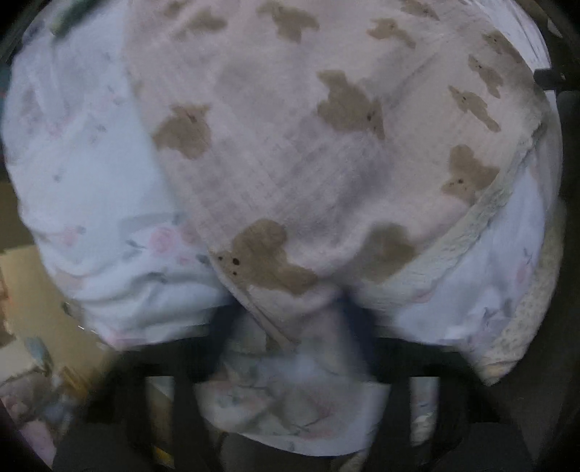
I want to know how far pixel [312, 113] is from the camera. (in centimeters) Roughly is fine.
11 centimeters.
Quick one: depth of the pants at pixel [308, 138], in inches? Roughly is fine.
4 inches.
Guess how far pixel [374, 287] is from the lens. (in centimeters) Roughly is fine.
12 centimeters.
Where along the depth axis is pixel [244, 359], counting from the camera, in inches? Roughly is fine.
5 inches.
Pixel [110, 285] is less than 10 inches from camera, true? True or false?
True.
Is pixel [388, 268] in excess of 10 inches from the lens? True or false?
False.
